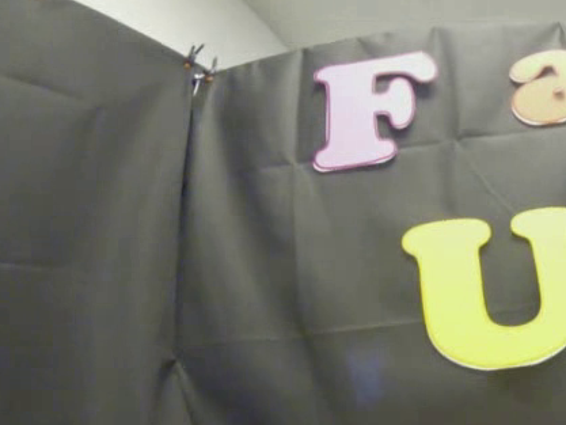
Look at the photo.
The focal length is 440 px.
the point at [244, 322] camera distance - 90.5cm
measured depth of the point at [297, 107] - 104.7cm
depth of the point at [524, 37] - 86.4cm
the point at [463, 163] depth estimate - 82.8cm
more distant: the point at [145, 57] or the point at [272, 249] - the point at [145, 57]
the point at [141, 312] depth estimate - 89.9cm
